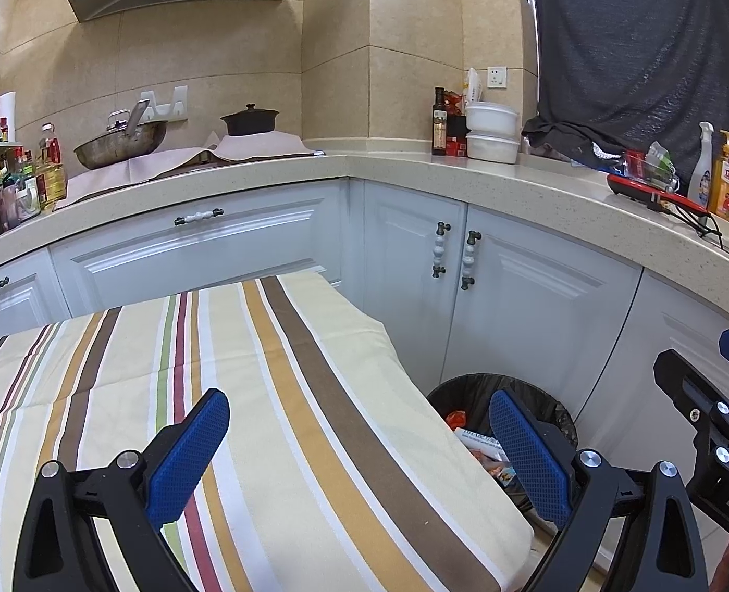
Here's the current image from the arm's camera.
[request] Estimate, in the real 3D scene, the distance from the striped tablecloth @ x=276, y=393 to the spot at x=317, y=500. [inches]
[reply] 4.8 inches or so.
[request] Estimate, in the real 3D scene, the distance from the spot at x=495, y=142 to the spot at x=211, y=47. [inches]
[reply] 43.7 inches or so.
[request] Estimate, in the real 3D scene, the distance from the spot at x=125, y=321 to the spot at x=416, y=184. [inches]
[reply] 23.5 inches or so.
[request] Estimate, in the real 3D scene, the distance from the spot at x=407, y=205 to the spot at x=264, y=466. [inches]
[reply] 24.2 inches or so.
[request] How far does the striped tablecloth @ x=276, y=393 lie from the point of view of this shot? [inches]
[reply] The camera is 11.5 inches from the striped tablecloth @ x=276, y=393.
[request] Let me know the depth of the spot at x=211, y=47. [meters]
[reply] The depth is 0.860 meters.
